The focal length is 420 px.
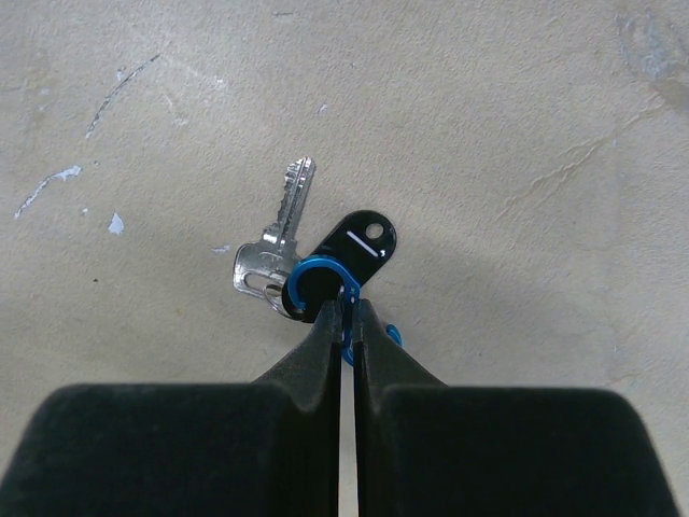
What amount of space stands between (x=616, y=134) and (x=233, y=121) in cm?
12.6

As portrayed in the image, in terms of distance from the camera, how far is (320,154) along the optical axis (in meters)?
0.14

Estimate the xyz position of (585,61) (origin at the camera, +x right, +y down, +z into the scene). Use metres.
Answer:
(0.074, -0.064, 0.132)

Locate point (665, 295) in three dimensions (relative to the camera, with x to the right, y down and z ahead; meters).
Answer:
(0.118, 0.012, 0.157)

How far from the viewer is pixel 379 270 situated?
5.99 inches

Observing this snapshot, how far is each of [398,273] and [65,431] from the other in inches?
4.99

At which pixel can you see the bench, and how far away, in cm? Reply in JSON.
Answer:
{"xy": [517, 129], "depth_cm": 13.8}

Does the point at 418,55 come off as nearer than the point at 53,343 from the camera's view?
Yes

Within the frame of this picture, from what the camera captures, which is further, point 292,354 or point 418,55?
point 418,55

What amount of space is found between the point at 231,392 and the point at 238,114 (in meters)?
0.12

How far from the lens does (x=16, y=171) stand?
0.14m

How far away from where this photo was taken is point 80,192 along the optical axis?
0.14 meters

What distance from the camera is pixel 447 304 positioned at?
0.16 meters

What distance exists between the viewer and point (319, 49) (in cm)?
13.0

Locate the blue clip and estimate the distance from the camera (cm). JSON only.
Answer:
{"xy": [310, 263], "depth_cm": 14.5}

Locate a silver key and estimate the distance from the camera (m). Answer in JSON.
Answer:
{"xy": [282, 239], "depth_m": 0.148}

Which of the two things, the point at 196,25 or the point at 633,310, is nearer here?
the point at 196,25

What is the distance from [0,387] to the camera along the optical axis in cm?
16.5

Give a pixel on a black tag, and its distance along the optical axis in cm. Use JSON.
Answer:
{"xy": [356, 245], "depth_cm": 14.7}

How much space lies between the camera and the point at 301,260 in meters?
0.15

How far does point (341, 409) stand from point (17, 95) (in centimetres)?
14.0
